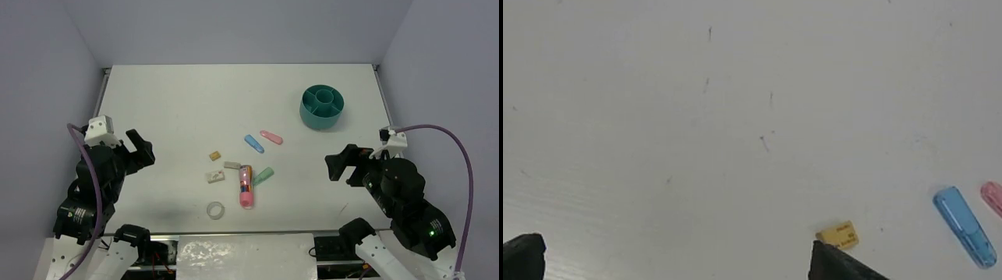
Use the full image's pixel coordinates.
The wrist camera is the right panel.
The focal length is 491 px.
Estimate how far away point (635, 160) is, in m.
0.413
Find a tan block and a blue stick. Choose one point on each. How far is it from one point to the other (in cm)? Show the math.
Tan block: at (837, 234), depth ≈ 42.7 cm
Blue stick: at (965, 227), depth ≈ 46.5 cm
Gap in the image plane ≈ 13.5 cm
Depth gap = 46.5 - 42.7 = 3.8 cm
Straight-line distance = √(gap in the image plane² + depth gap²) = √(13.5² + 3.8²) = 14.0 cm
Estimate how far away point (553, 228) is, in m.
0.380
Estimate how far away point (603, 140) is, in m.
0.411
